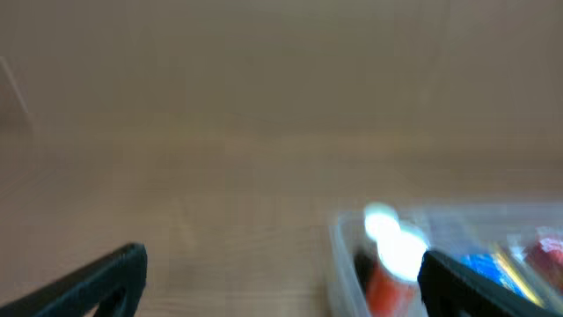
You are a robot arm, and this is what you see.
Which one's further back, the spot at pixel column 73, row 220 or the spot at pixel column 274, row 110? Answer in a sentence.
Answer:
Of the spot at pixel column 73, row 220 and the spot at pixel column 274, row 110, the more remote from the camera is the spot at pixel column 274, row 110.
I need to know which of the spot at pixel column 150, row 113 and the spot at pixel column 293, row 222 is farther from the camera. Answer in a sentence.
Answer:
Of the two, the spot at pixel column 150, row 113 and the spot at pixel column 293, row 222, the farther is the spot at pixel column 150, row 113.
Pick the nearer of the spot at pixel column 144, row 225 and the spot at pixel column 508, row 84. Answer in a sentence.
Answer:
Between the spot at pixel column 144, row 225 and the spot at pixel column 508, row 84, the lens is nearest to the spot at pixel column 144, row 225.
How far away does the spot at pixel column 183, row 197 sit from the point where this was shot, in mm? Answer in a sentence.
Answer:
The distance from the camera to the spot at pixel column 183, row 197 comes out to 401 millimeters.
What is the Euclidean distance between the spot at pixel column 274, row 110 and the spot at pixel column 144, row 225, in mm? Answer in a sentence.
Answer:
The actual distance between the spot at pixel column 274, row 110 and the spot at pixel column 144, row 225 is close to 346 millimeters.
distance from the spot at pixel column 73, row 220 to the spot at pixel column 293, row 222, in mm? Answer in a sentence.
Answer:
The real-world distance between the spot at pixel column 73, row 220 and the spot at pixel column 293, row 222 is approximately 278 millimeters.
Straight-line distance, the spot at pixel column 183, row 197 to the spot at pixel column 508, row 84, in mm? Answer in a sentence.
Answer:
Going straight from the spot at pixel column 183, row 197 to the spot at pixel column 508, row 84 covers 654 millimeters.
